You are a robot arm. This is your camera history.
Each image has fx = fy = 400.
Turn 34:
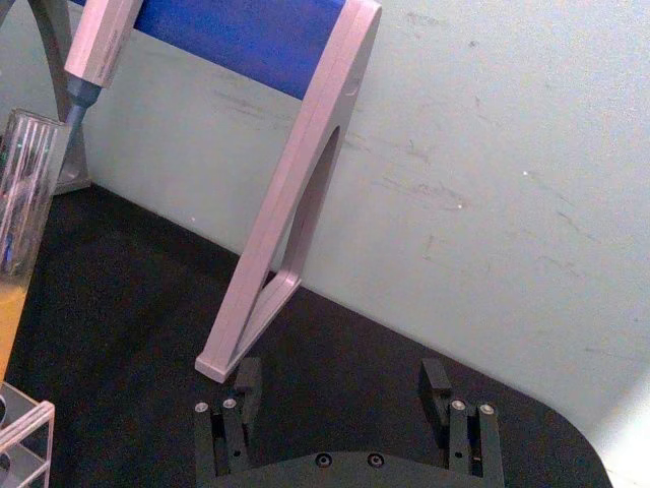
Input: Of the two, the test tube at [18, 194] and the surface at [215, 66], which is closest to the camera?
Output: The test tube at [18, 194].
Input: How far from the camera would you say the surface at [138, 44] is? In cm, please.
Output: 41.8 cm.
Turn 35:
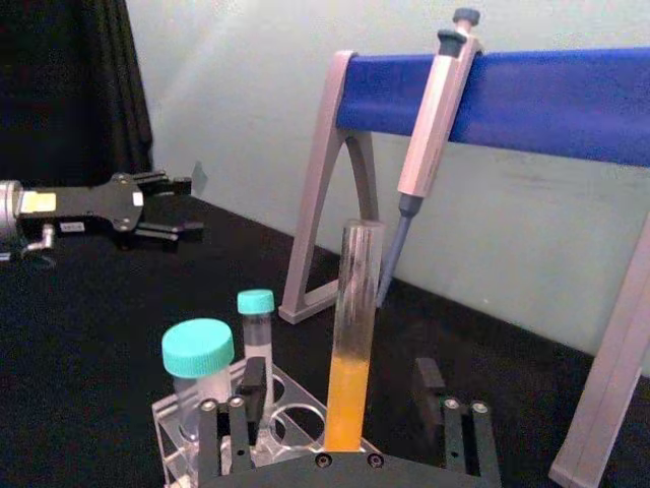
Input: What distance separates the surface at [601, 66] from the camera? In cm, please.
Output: 24.2 cm.
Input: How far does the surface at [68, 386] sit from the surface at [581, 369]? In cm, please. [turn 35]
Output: 45.7 cm.
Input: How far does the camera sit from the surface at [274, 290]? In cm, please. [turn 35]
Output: 50.2 cm.
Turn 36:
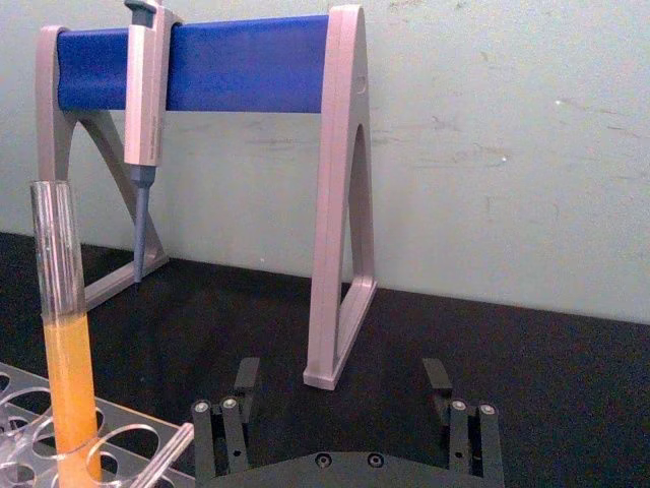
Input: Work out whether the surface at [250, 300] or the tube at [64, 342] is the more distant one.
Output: The surface at [250, 300].
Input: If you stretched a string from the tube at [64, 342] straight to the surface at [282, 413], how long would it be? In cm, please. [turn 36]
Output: 15.8 cm.
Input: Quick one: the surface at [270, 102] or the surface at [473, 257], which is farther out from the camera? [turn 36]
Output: The surface at [473, 257].
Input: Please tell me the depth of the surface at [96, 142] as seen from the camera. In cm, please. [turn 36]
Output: 42.3 cm.
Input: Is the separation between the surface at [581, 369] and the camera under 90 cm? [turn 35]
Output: Yes.
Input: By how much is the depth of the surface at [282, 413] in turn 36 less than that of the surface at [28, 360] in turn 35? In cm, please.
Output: 7.2 cm.
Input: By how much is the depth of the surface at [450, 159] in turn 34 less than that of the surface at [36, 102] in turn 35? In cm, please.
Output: 46.8 cm.
